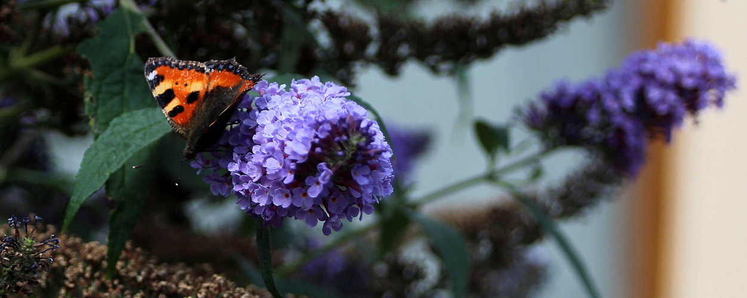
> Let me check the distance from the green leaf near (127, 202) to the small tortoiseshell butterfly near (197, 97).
about 1.9 inches
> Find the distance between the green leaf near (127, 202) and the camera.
about 12.1 inches
